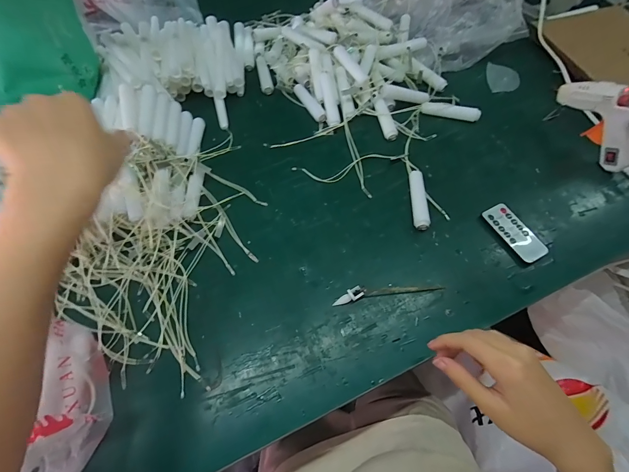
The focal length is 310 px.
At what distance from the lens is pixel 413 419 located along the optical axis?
1.729ft

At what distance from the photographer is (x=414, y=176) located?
449 mm

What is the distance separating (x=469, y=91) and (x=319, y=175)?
351 mm

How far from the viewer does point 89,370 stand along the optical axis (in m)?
0.324

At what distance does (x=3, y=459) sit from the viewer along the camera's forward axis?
182 millimetres

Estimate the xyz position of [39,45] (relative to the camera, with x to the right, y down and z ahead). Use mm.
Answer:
(-383, -265, 437)

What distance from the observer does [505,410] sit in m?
0.260

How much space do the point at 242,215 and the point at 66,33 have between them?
37.3 centimetres

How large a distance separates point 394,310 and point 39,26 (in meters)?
0.602

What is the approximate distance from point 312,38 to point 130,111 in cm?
33.2

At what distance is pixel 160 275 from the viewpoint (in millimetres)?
391

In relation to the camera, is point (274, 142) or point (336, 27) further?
point (336, 27)

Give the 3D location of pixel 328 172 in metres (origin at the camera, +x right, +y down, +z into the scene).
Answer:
(0.020, -0.095, 0.470)

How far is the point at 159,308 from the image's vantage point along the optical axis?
37.1 centimetres

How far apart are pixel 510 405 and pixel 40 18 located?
2.318 feet

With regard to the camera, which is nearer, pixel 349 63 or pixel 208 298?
pixel 208 298

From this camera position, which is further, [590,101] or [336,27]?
[336,27]

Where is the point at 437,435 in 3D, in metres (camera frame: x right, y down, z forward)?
(0.198, 0.321, 0.505)

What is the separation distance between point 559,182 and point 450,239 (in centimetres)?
20.1

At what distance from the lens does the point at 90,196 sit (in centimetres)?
21.9

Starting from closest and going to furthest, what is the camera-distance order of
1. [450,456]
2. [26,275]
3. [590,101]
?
[26,275], [590,101], [450,456]

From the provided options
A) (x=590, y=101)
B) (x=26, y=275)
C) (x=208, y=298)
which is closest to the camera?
(x=26, y=275)

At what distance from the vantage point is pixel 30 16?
0.416 m
